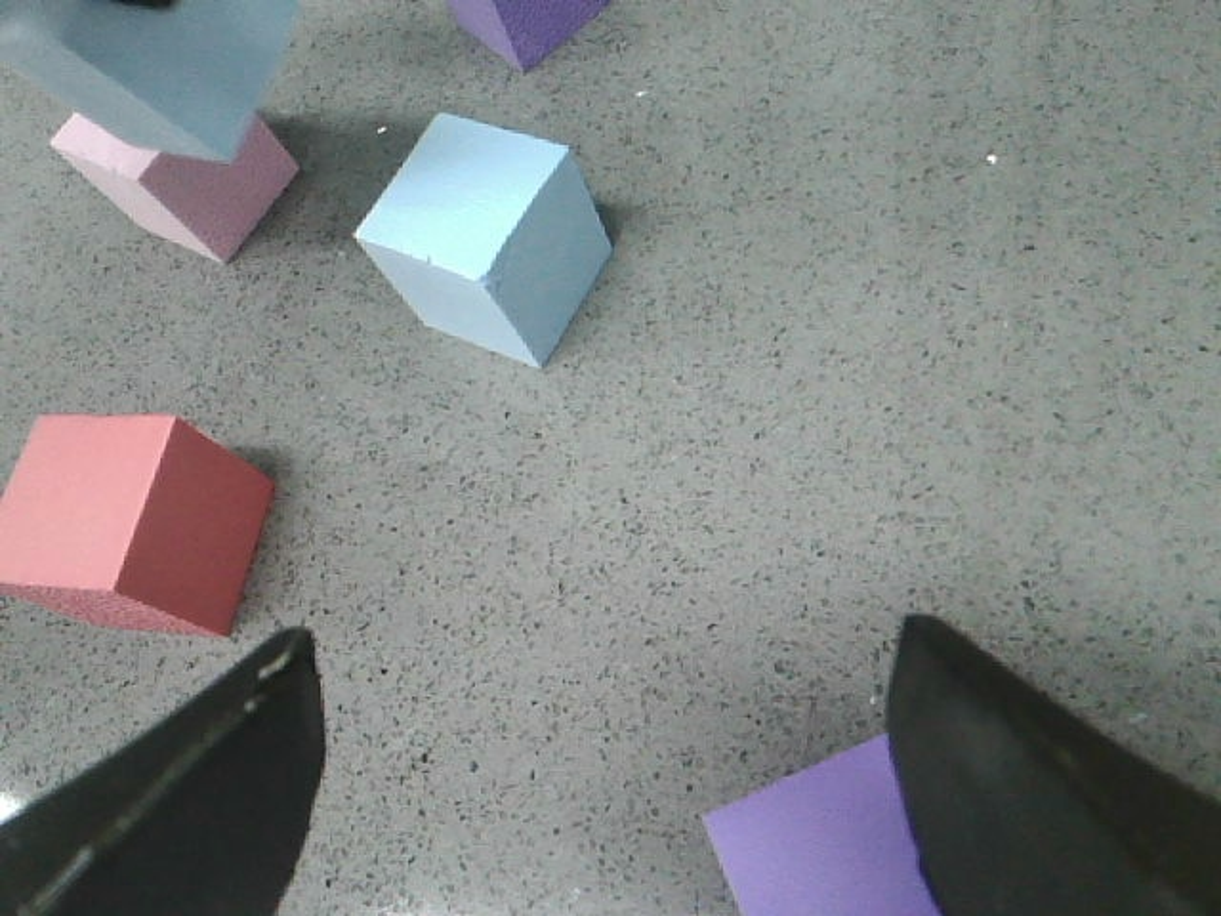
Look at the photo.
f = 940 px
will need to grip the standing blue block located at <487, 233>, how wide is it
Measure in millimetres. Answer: It measures about 83 millimetres.
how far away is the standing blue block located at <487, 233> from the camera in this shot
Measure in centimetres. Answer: Its depth is about 31.7 centimetres.
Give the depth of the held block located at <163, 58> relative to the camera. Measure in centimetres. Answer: I'd estimate 29.4 centimetres.
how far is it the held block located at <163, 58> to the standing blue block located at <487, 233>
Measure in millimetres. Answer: Roughly 111 millimetres in a straight line.
